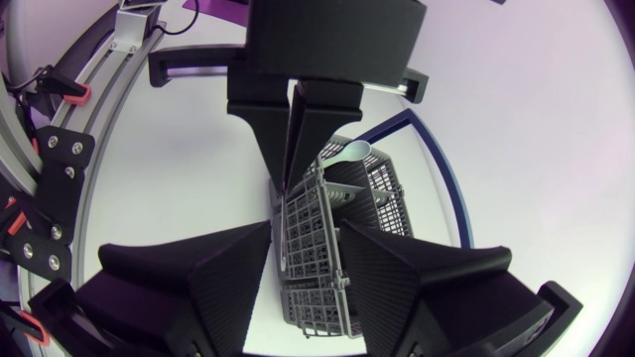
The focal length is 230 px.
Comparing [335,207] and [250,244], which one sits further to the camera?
[335,207]

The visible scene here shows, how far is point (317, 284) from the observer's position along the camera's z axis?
0.20 metres

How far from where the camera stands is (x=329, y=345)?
0.816ft

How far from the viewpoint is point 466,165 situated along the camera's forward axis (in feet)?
2.09

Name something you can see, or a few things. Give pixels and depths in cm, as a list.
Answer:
- basket [313, 273]: 20.6 cm
- spoon [349, 152]: 28.0 cm

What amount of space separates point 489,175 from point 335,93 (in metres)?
0.73

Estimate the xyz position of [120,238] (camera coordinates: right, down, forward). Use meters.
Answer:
(-0.204, 0.077, 0.172)

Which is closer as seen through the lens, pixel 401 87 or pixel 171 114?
pixel 401 87

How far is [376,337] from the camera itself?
7.3 centimetres

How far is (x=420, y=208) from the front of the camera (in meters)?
0.57

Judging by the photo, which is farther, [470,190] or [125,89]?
[470,190]

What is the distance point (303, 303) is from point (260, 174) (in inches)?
7.48

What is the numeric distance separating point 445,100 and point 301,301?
84.8cm

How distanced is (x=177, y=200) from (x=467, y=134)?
2.760ft

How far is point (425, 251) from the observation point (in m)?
0.06

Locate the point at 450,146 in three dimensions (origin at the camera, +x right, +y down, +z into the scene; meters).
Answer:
(0.515, -0.075, 0.698)

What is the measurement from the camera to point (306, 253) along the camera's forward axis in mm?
220

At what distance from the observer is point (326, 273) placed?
0.19 metres
